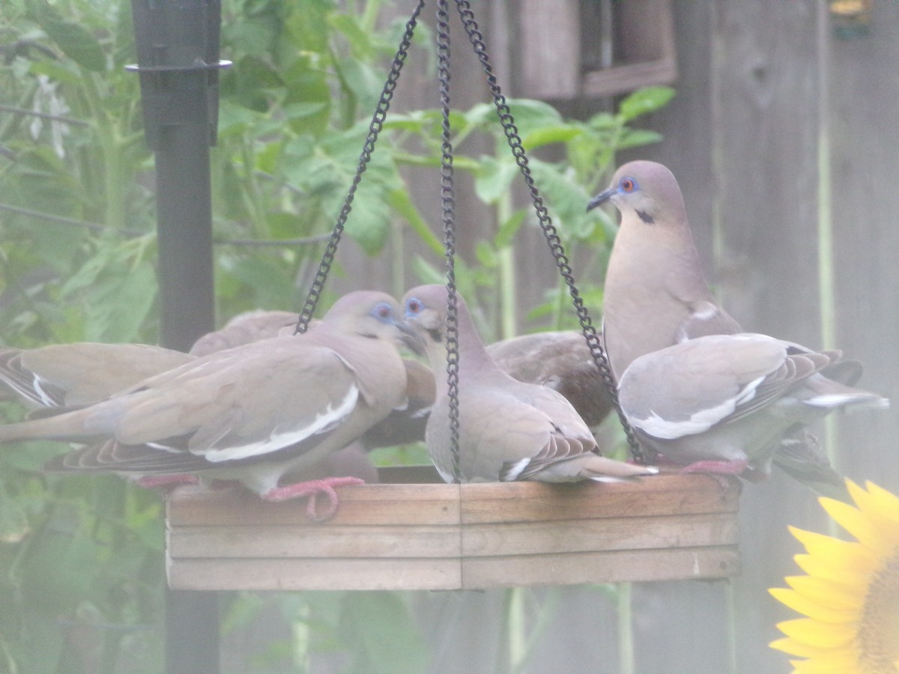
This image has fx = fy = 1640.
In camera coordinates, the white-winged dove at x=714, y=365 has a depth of 99.5cm.
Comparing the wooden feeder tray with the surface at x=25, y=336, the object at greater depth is the surface at x=25, y=336.
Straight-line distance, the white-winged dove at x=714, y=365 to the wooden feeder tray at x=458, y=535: 20.3cm.
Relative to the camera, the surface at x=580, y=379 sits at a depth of 130.9cm.
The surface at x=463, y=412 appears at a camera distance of 99.1cm.
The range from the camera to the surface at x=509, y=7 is 148.7cm.
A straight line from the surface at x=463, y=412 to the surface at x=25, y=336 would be 43.6cm long.
